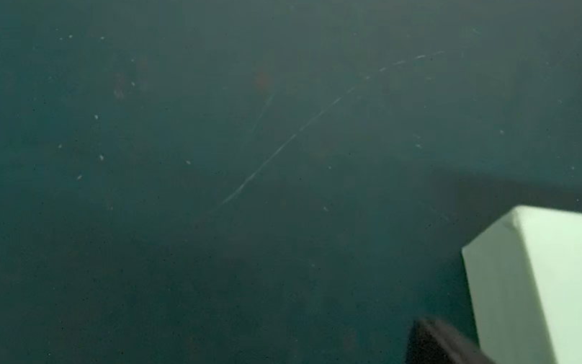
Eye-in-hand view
> More than 0.42 m between the camera and the spot at pixel (309, 236)?
No.
> More than 0.11 m between the camera and the spot at pixel (463, 178)?
Yes.
> More than 0.3 m between the camera and the spot at pixel (341, 118)?
No.
> More than 0.14 m between the camera and the spot at pixel (72, 11)?
Yes.
> More than 0.1 m between the camera and the spot at pixel (336, 106)?
Yes.
> More than 0.089 m between the camera and the spot at pixel (446, 311)?
Yes.
> How far away does the spot at pixel (93, 344) sit from the point where this was shot in m? Round it. Leave out the unit.
0.16
> How long would a straight line from the spot at pixel (309, 236) to the spot at pixel (341, 118) be in m? Round it. Leave out the unit.
0.05
